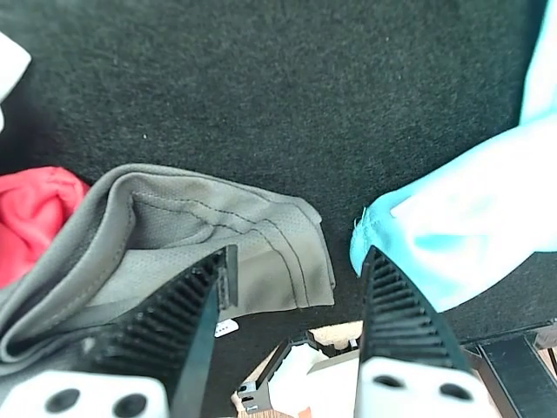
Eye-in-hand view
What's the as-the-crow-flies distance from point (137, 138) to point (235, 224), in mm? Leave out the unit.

51

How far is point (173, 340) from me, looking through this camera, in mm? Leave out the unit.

93

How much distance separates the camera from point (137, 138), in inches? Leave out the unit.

5.6

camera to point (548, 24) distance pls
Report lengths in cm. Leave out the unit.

13.1

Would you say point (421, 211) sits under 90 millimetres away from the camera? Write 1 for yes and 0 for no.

0

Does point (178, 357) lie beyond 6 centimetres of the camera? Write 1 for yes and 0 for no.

1

